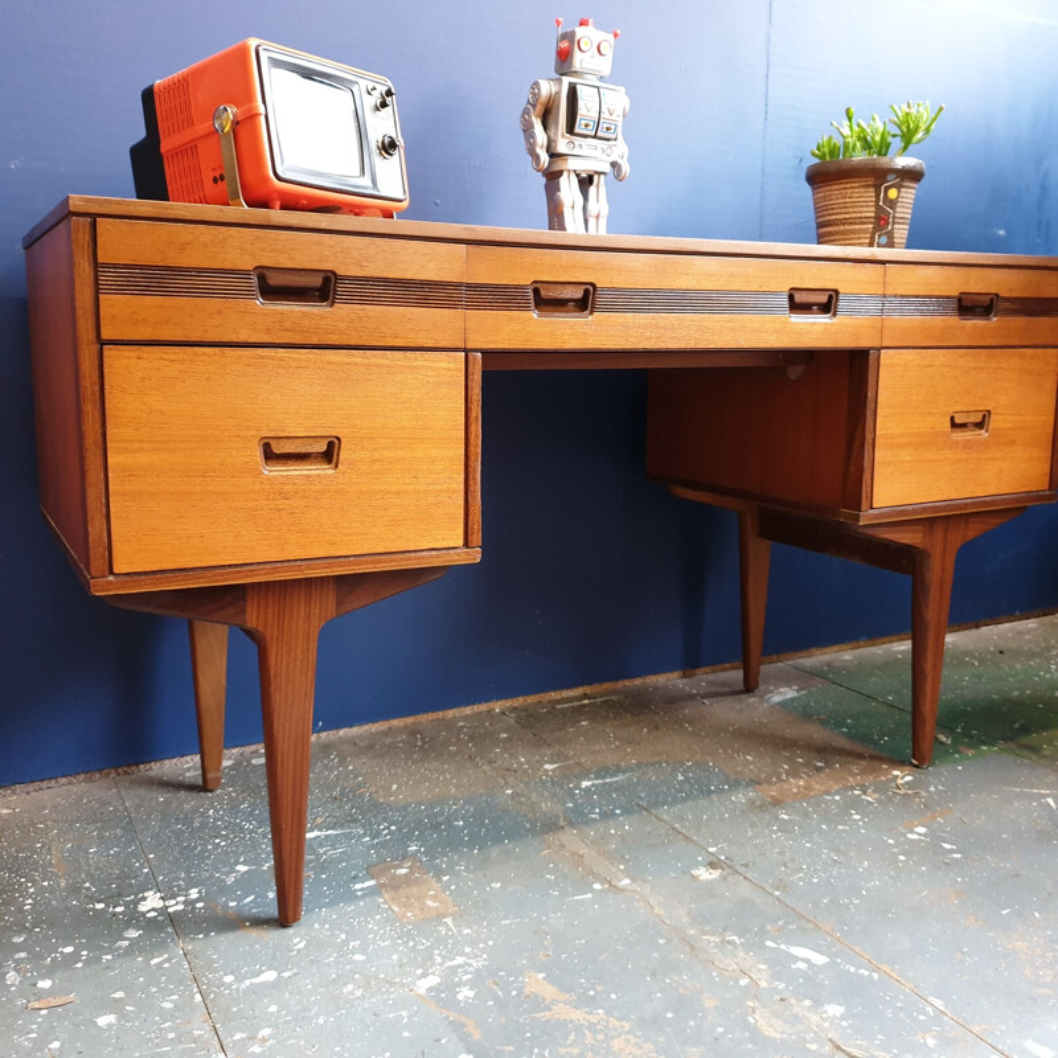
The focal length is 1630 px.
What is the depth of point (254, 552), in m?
1.73
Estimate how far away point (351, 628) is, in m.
2.37
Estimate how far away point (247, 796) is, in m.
2.15
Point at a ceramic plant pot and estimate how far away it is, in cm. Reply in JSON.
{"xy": [864, 200], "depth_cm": 228.1}
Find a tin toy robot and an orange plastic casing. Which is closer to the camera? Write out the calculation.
Tin toy robot: at (577, 130), depth ≈ 210.8 cm
Orange plastic casing: at (253, 143), depth ≈ 176.2 cm
Depths: 176.2 < 210.8
Closer to the camera: orange plastic casing
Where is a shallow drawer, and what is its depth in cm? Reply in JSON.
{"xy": [665, 302], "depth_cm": 193.0}
